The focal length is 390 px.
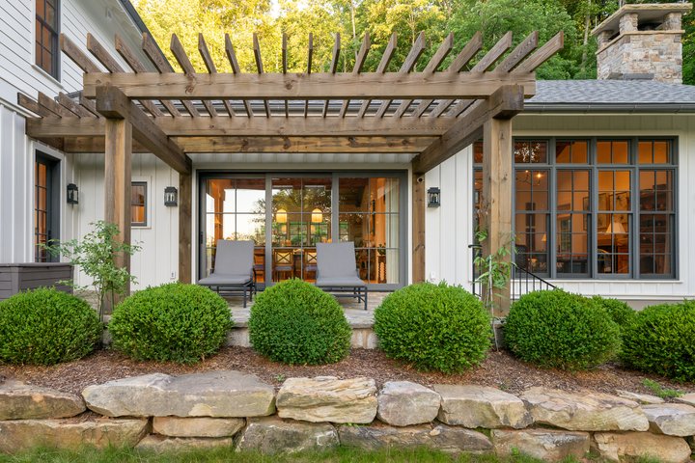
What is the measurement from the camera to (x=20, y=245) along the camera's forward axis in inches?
187

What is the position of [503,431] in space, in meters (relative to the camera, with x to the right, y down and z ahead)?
(1.03, 1.33, 2.59)

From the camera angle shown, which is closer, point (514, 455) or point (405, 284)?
point (514, 455)

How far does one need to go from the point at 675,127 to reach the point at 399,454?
6184mm

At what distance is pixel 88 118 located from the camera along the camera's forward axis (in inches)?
187

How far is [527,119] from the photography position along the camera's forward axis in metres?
5.72

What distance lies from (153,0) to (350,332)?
17.3 m

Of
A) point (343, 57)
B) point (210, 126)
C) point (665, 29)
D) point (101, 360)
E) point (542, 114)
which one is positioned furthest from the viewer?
point (343, 57)

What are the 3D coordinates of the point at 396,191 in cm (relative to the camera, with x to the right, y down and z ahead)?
(75, -62, 604)

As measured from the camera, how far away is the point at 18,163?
4.68m

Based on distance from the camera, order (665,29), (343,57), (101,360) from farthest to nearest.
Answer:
(343,57) > (665,29) > (101,360)

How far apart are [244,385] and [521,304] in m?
2.25

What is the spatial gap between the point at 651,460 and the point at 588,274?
3.79 m

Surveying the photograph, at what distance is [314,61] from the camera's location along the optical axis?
16938 millimetres

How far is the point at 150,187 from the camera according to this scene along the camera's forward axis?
5.80m

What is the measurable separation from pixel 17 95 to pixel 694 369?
7.17 meters

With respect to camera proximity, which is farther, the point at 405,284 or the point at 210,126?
the point at 405,284

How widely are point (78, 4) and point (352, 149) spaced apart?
17.1 ft

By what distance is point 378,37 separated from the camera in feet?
53.7

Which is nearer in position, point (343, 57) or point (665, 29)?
point (665, 29)

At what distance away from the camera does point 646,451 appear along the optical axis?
8.43 ft

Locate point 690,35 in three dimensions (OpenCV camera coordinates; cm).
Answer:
(1055, -604, 1201)

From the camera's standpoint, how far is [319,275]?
16.8ft
